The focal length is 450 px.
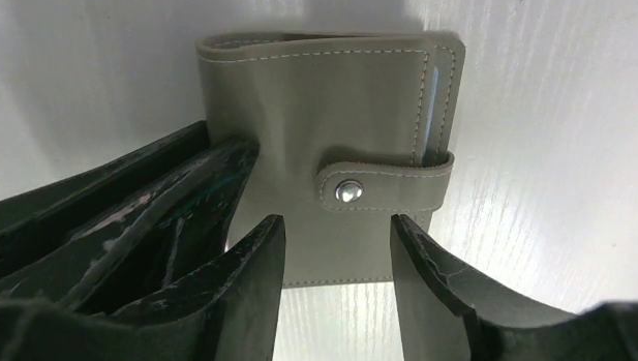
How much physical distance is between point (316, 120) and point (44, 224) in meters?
0.081

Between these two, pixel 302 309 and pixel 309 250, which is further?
pixel 302 309

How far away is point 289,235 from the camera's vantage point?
173 mm

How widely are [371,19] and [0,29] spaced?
0.364 ft

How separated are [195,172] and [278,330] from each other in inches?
4.91

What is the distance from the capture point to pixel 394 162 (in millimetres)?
159

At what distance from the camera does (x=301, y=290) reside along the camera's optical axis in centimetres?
21.1

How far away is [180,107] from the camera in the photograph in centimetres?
15.3

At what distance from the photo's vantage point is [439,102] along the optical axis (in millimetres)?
151

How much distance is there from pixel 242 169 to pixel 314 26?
0.051 metres

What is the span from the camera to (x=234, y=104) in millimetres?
136

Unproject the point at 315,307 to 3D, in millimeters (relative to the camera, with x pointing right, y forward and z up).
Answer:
(-1, 219, -62)

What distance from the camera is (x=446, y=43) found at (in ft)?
0.462

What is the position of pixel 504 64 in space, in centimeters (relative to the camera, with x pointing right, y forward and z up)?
(6.2, 14.6, 3.9)

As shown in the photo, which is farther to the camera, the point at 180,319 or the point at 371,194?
the point at 371,194

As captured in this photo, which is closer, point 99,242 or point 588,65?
point 99,242

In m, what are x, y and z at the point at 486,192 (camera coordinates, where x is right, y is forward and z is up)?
(0.068, 0.179, -0.005)

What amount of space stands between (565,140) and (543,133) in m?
0.010

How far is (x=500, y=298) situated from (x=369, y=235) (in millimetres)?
100

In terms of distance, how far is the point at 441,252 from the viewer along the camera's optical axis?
0.106m

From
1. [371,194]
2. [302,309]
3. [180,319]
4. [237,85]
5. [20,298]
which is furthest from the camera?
[302,309]

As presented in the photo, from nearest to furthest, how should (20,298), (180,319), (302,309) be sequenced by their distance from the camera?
(180,319) → (20,298) → (302,309)

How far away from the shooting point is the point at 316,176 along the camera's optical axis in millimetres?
159
